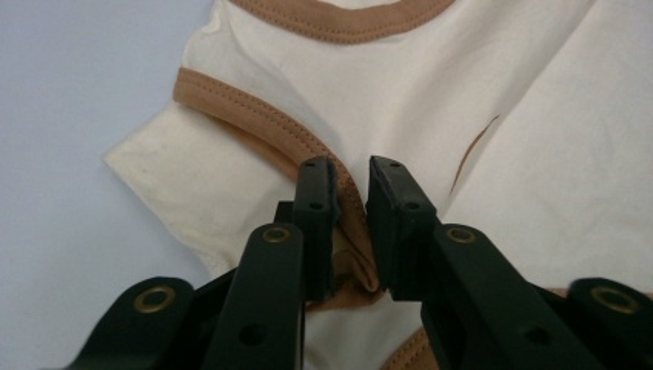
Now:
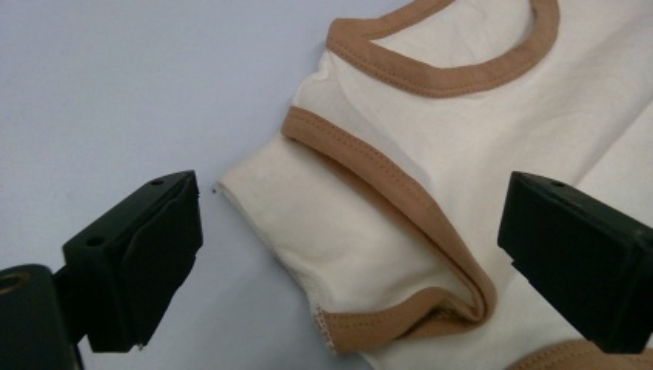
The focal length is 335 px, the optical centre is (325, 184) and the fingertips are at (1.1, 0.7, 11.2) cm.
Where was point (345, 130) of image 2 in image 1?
[241, 90]
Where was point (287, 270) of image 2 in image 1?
[185, 249]
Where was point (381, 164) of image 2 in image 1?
[283, 124]
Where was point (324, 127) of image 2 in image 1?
[216, 89]
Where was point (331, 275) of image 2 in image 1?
[234, 250]
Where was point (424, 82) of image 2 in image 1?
[331, 26]
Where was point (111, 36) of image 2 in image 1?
out of view
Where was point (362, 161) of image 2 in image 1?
[263, 123]
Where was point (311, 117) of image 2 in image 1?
[202, 79]
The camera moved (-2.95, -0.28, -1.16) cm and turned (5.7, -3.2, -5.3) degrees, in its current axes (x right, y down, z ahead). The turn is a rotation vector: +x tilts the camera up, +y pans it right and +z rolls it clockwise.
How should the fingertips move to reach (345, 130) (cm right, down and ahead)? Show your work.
In image 1: (241, 90)
Lens distortion: small
With the camera's turn undone = (241, 90) rotated by (-5.7, 3.2, 5.3) degrees = (269, 120)
Disparity in x = 269 - 345 = -76 px
Pixels from centre = 269 - 325 = -56 px
Depth = (focal length * move right - pixels from centre * move ahead) / disparity = (335 * (-2.95) - (-56) * (-1.16)) / (-76) = (-988.25 - 64.96) / (-76) = -1053.21 / (-76) = 13.9 cm
Right of the camera = (x - centre x) * depth / focal length = (345 - 325) * 13.9 / 335 = 0.8 cm
Down from the camera = (y - centre y) * depth / focal length = (130 - 184) * 13.9 / 335 = -2.2 cm
Offset = (right, down, depth) - fingertips = (0.8, -2.2, 13.9) - (1.1, 0.7, 11.2) = (-0.3, -2.9, 2.7) cm
Would the fingertips close on that exact spot? no
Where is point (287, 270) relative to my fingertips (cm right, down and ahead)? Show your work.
In image 1: (185, 249)
Lens distortion: small
With the camera's turn undone = (185, 249) rotated by (-5.7, 3.2, 5.3) degrees = (197, 270)
Disparity in x = 197 - 287 = -90 px
Pixels from centre = 197 - 325 = -128 px
Depth = (focal length * move right - pixels from centre * move ahead) / disparity = (335 * (-2.95) - (-128) * (-1.16)) / (-90) = (-988.25 - 148.48) / (-90) = -1136.73 / (-90) = 12.6 cm
Right of the camera = (x - centre x) * depth / focal length = (287 - 325) * 12.6 / 335 = -1.4 cm
Down from the camera = (y - centre y) * depth / focal length = (270 - 184) * 12.6 / 335 = 3.2 cm
Offset = (right, down, depth) - fingertips = (-1.4, 3.2, 12.6) - (1.1, 0.7, 11.2) = (-2.5, 2.5, 1.4) cm
Would the fingertips close on that exact spot? no
